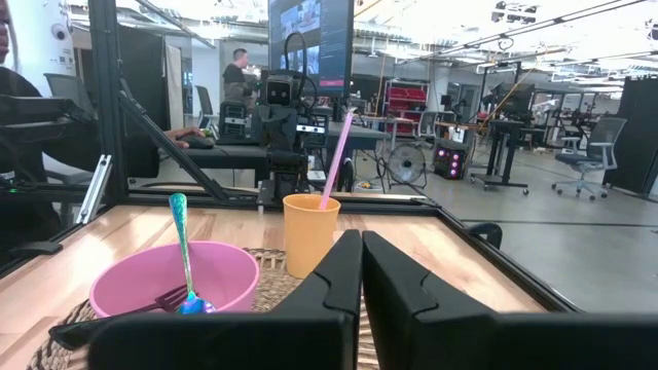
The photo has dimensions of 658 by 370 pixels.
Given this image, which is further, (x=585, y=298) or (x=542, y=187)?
(x=542, y=187)

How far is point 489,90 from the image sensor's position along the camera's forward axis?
18.050 ft

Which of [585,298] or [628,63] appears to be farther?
[628,63]

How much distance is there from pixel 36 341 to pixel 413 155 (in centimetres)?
505.6

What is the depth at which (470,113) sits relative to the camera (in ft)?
17.839

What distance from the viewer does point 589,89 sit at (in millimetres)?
5472

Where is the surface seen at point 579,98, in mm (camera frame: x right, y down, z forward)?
(4188, -1502, 5537)

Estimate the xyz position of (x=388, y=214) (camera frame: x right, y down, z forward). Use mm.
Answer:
(139, 65, 805)

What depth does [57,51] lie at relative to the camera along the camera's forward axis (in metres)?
3.603

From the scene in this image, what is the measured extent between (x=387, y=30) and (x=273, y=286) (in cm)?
561.7

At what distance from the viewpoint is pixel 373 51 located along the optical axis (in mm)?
5353

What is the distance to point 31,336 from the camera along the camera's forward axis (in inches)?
13.25

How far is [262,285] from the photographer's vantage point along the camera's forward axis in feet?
1.491

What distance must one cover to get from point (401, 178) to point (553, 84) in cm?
319.4

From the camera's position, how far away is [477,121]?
209.85 inches

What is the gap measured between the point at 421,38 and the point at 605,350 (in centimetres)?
605.0

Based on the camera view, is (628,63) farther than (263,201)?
Yes
